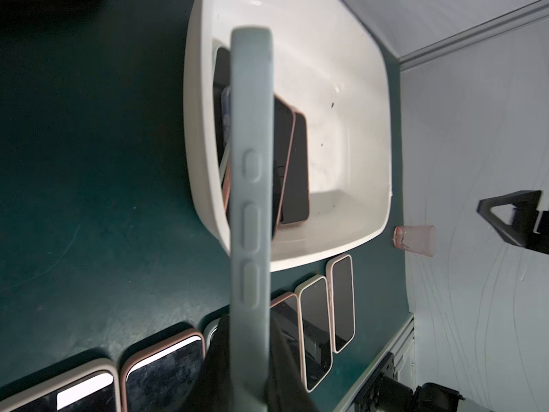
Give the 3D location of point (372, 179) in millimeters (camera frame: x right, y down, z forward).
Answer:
(164, -44, 415)

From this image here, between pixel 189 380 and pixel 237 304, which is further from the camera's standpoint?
pixel 189 380

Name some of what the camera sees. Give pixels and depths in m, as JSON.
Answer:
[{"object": "phone", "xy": [251, 171], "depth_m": 0.061}]

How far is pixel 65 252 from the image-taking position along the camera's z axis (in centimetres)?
15.2

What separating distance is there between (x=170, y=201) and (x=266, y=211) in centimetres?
17.3

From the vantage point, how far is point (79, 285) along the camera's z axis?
0.16m

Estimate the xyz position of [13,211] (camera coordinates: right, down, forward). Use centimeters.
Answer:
(-17.0, 0.3, 13.1)

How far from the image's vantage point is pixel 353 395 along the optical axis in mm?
487

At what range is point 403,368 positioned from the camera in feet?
2.27

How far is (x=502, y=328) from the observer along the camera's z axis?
0.65 m

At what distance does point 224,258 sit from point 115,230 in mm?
114

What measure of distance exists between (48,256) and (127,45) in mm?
167

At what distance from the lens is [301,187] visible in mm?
336

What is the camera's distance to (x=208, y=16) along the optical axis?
0.15m

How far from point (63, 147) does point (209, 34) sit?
0.421 ft

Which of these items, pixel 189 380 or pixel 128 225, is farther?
pixel 189 380

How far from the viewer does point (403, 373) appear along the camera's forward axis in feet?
2.27
